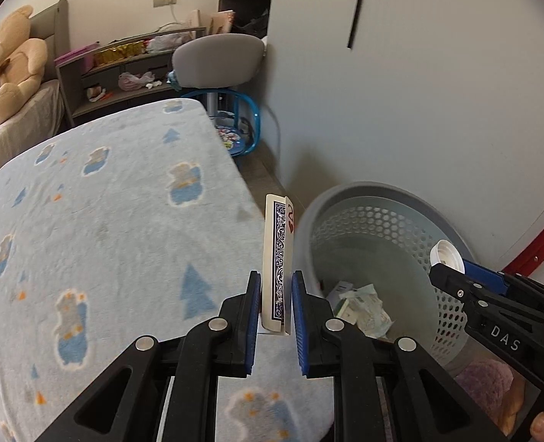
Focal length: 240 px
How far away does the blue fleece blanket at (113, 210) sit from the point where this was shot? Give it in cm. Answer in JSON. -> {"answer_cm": 25.5}
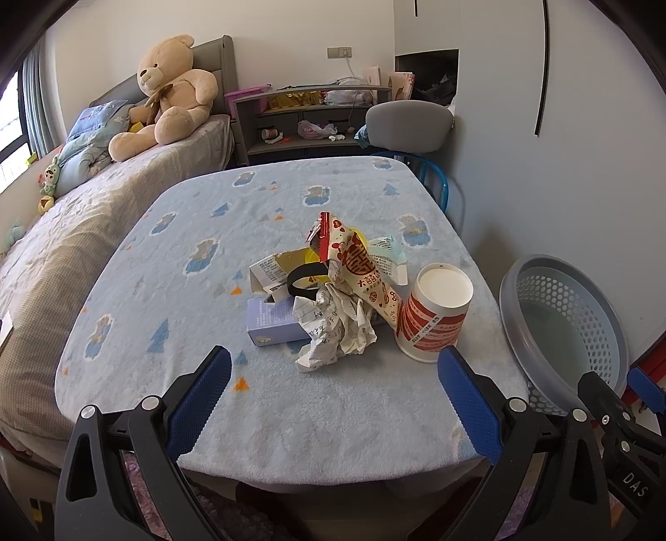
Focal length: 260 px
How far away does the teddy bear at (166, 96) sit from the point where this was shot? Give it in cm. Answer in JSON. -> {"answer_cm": 97.1}
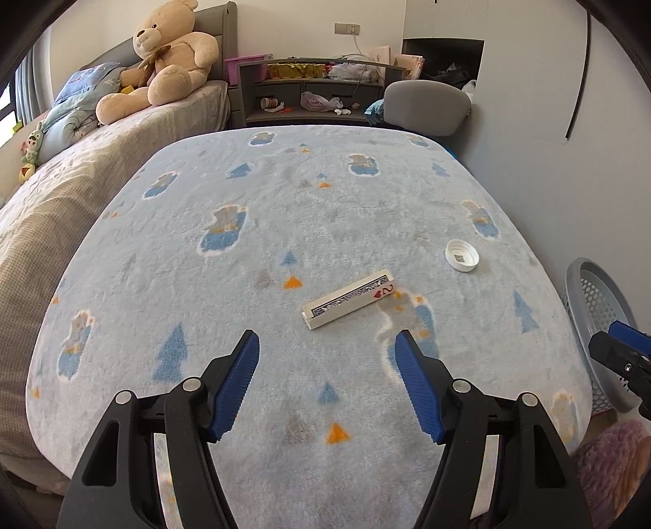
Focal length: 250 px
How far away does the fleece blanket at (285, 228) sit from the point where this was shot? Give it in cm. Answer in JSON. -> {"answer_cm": 26.7}
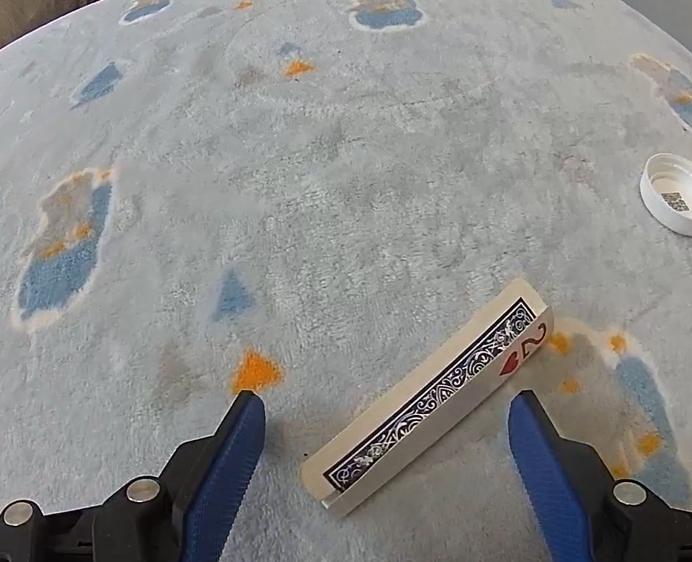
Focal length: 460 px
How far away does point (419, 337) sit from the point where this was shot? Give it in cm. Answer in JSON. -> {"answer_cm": 13.5}
